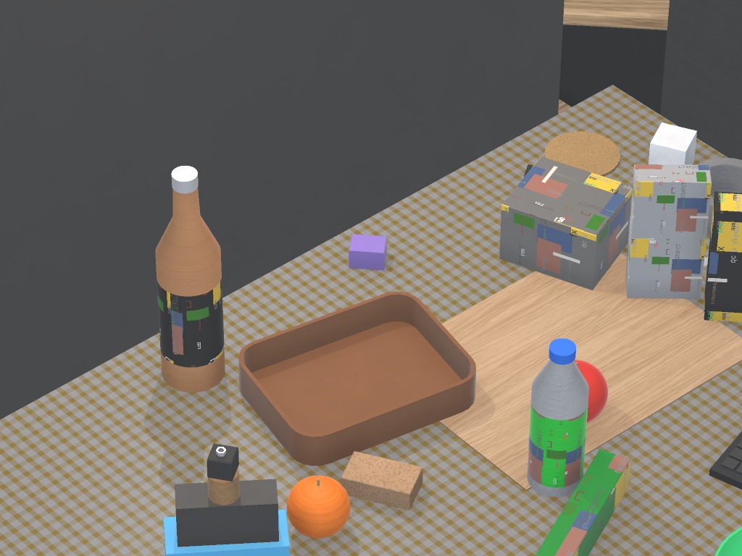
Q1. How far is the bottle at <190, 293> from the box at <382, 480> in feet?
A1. Around 1.0 ft.

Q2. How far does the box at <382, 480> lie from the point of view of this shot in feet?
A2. The camera is 11.3 ft from the box at <382, 480>.

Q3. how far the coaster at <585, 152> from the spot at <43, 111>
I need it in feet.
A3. 2.6 ft or so.

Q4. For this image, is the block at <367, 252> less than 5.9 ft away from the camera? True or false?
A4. False.

